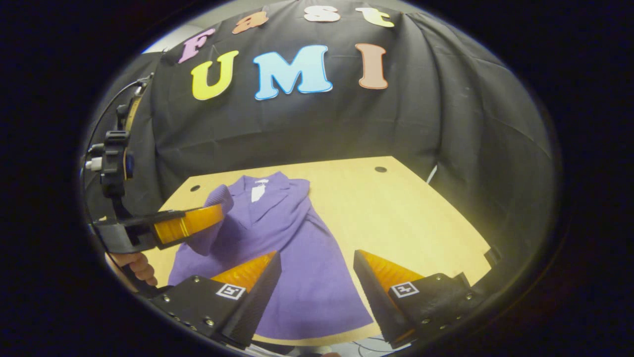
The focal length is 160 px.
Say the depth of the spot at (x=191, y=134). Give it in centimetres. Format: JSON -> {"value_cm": 62.3}
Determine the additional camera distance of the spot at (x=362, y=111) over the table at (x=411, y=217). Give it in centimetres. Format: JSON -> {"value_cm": 26.2}
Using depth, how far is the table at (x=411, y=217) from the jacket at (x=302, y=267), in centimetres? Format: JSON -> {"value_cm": 31.9}
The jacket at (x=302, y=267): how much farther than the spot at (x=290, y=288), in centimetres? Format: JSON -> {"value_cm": 4.8}
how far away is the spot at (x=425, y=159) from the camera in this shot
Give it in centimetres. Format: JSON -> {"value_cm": 73.8}
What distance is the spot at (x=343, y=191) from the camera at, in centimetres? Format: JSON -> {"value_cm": 51.3}
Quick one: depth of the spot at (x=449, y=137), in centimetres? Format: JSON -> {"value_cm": 55.2}
